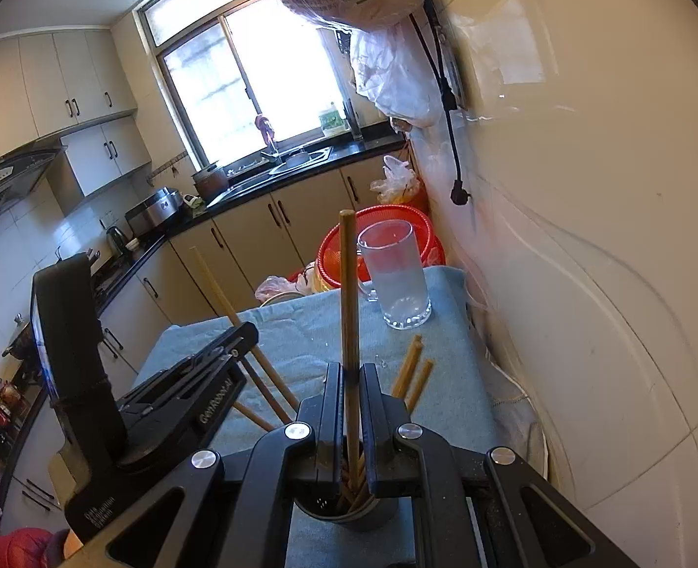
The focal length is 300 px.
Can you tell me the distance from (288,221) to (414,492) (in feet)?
5.020

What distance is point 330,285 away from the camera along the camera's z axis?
79.4 centimetres

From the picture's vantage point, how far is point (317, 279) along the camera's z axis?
2.960 feet

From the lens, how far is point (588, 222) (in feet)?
0.660

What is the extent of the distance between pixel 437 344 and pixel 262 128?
1.594 meters

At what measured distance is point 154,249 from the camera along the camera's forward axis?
1.429 meters

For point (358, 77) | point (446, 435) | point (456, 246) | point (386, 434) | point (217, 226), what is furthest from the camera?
point (217, 226)

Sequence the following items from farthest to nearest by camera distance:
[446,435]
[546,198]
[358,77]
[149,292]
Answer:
[149,292]
[358,77]
[446,435]
[546,198]

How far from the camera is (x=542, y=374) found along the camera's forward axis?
1.238ft

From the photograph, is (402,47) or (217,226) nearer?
(402,47)

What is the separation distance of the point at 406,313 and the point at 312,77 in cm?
180.0

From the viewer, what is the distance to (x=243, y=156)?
1.917 m

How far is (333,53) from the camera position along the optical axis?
142.9 cm

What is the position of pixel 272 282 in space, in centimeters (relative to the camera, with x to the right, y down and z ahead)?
(-26.7, -0.5, 102.8)

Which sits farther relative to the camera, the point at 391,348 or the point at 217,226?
the point at 217,226

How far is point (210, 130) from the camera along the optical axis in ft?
5.899

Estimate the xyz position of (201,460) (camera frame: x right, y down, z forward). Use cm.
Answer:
(-3.7, 4.4, 6.0)

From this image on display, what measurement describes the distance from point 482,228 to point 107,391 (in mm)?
607

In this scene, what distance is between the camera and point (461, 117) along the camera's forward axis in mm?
442

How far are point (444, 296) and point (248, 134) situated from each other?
1.910m

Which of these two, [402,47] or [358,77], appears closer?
[402,47]

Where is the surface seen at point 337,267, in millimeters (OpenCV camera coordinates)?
(-34, -50, 888)

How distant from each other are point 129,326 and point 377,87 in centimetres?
140.1
